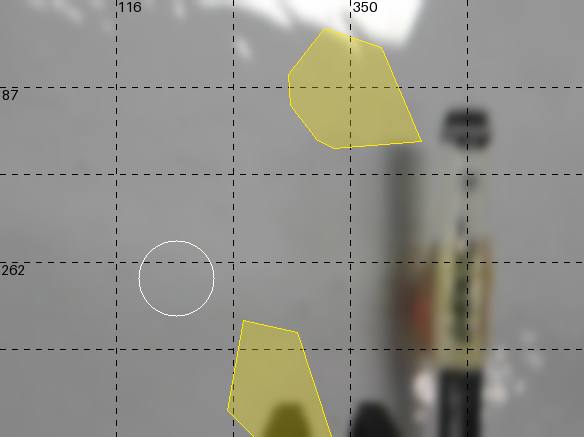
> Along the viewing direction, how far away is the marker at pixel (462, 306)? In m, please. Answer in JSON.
{"value_m": 0.216}
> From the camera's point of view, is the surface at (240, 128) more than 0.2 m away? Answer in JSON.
{"value": true}
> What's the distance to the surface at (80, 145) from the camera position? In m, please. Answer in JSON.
{"value_m": 0.228}
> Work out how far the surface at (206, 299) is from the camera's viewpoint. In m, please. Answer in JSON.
{"value_m": 0.237}
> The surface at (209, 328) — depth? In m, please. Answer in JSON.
{"value_m": 0.237}
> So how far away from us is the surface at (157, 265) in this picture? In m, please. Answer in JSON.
{"value_m": 0.232}
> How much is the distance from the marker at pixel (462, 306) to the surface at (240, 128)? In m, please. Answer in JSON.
{"value_m": 0.092}
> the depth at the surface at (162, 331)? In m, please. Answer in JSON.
{"value_m": 0.230}
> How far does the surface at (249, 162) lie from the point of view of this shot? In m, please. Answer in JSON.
{"value_m": 0.247}
